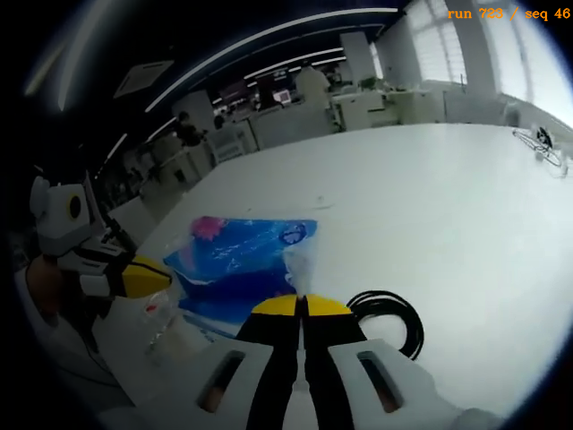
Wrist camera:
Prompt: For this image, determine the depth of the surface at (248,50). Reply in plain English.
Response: It's about 328.4 cm away.

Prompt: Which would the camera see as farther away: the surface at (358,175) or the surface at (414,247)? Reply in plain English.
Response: The surface at (358,175) lies farther out.

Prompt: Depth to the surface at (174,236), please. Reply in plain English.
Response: Maybe 54.5 cm.

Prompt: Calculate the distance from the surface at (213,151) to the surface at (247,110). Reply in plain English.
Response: Estimated: 103.6 cm.

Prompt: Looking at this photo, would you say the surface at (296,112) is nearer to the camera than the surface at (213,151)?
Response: Yes

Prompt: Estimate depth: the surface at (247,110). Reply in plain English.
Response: The surface at (247,110) sits about 312.3 cm away.

